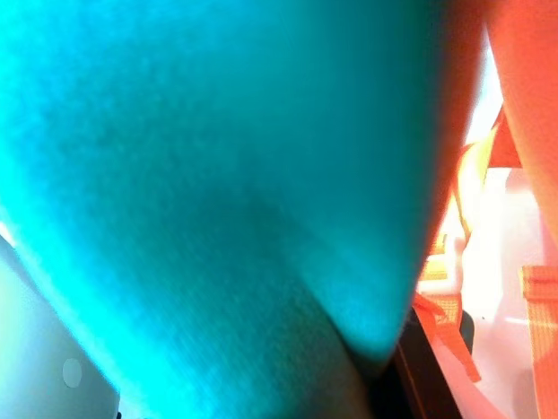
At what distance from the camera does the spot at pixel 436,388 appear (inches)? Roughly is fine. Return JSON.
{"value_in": 2}
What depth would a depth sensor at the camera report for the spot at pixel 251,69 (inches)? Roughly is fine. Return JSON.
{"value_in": 2}
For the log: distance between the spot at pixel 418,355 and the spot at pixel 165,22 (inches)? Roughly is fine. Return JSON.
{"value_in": 3}
